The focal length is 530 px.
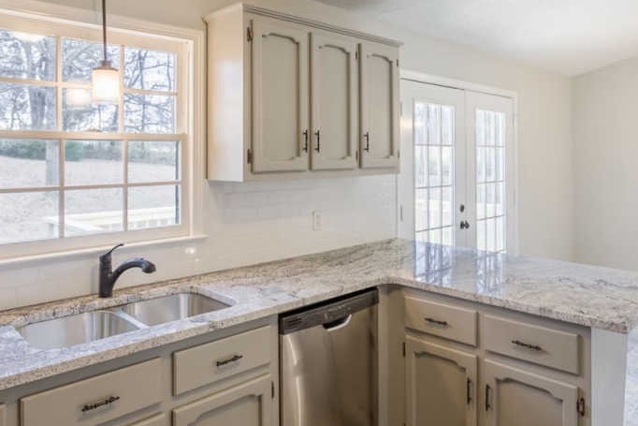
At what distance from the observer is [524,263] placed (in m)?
2.74

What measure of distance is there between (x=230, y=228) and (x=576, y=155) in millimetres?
4994

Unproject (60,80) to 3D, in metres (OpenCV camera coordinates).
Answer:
(-1.07, -0.55, 2.18)

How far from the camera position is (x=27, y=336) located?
1936 millimetres

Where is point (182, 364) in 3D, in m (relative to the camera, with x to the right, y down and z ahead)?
(-0.46, 0.51, 1.76)

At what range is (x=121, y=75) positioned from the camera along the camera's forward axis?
2371 mm

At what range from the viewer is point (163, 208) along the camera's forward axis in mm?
2567

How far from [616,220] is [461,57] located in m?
2.99

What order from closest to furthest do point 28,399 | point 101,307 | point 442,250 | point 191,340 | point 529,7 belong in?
point 28,399, point 191,340, point 101,307, point 442,250, point 529,7

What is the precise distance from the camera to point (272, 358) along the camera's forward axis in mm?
2066

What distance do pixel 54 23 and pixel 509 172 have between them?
4.18m

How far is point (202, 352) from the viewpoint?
1.82 metres

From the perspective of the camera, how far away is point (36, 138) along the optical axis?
2117 mm

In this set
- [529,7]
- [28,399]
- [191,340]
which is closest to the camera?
[28,399]

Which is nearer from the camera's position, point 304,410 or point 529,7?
point 304,410

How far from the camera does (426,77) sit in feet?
13.2

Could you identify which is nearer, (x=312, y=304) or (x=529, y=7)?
(x=312, y=304)

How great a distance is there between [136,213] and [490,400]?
5.79ft

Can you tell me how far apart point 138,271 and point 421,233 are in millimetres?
2376

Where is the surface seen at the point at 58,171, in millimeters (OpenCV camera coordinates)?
(-1092, -171, 2200)

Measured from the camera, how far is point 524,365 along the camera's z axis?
6.78 feet

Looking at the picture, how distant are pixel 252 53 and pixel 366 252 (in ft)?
4.63

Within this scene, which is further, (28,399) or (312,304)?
(312,304)
